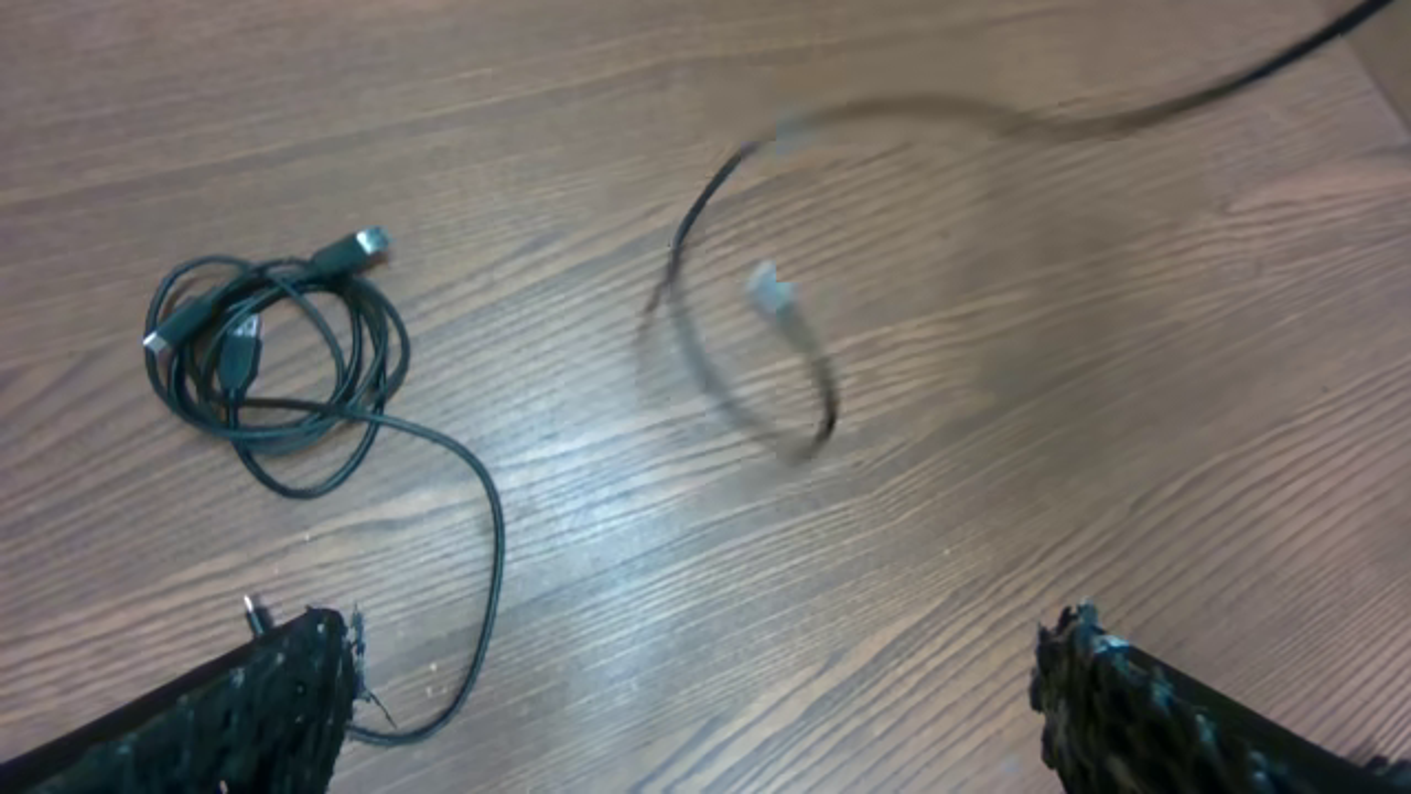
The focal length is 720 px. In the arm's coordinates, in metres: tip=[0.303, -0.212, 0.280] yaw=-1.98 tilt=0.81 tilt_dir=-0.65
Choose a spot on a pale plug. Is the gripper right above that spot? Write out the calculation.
Pale plug: pixel (768, 287)
Spot straight below the gripper: (564, 639)
Gap right in the picture ≈ 0.108 m
Gap up in the picture ≈ 0.208 m
Picture right, in the arm's axes = (cos(yaw), sin(yaw)) = (cos(-1.98), sin(-1.98)) = (-0.398, -0.917)
Picture up, in the arm's axes = (-sin(yaw), cos(yaw)) = (0.917, -0.398)
Move = gap right × picture right + gap up × picture up = 0.108 × (-0.398, -0.917) + 0.208 × (0.917, -0.398) = (0.148, -0.182) m
Goal = tip + move = (0.303, -0.212) + (0.148, -0.182) = (0.451, -0.394) m
Length of the move = √(0.148² + (-0.182)²) = 0.235 m
Lined up (within 0.02 m)? 0.235 ≥ 0.02, so no
